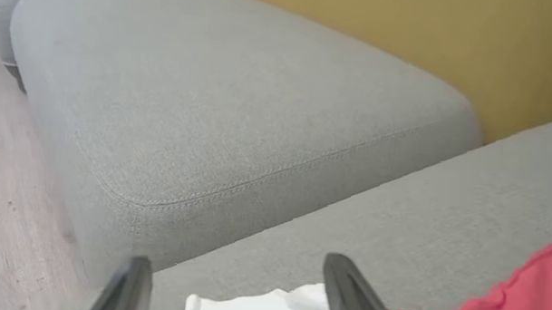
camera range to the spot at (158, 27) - 82.8 centimetres
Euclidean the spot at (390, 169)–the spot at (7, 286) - 69.8 centimetres
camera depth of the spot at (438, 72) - 77.3 centimetres
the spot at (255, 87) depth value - 61.3 centimetres
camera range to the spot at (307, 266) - 31.8 centimetres
